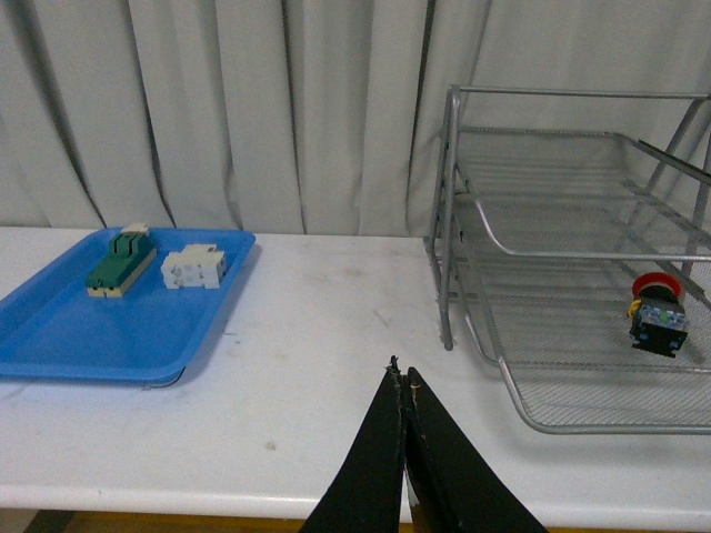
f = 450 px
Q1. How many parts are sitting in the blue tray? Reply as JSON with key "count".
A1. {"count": 2}

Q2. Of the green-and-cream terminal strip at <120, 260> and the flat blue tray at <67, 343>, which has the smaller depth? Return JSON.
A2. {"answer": "flat blue tray"}

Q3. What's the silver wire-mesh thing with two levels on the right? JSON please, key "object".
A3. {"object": "two-tier wire mesh rack"}

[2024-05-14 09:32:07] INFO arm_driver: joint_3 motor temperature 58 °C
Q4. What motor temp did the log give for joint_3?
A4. 58 °C

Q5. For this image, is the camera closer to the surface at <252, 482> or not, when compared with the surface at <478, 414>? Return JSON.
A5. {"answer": true}

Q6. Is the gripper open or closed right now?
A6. closed

